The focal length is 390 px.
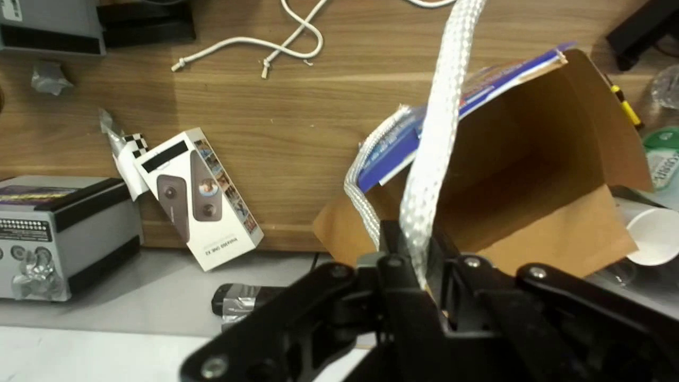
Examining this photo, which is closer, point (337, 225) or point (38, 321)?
point (337, 225)

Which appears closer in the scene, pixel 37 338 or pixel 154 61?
pixel 37 338

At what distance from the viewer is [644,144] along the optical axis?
616mm

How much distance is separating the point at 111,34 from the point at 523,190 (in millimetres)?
693

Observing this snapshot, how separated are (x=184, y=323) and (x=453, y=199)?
1.544 feet

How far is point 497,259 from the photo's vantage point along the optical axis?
18.74 inches

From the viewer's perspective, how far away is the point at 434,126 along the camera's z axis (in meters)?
0.16

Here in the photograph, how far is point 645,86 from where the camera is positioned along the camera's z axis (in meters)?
0.61

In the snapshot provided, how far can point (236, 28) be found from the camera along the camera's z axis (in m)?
0.64

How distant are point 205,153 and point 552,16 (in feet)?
1.94

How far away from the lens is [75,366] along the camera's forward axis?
0.48 metres

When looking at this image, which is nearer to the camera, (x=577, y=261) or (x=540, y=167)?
(x=577, y=261)

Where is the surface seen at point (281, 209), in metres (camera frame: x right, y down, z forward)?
(-0.110, 0.031, 0.725)

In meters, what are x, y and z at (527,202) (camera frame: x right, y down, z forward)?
(0.244, 0.012, 0.509)

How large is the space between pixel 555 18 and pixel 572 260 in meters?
0.37

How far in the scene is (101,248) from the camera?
626mm

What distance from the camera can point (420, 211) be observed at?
0.15 meters

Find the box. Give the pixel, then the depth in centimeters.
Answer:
(573,239), 46.2 centimeters
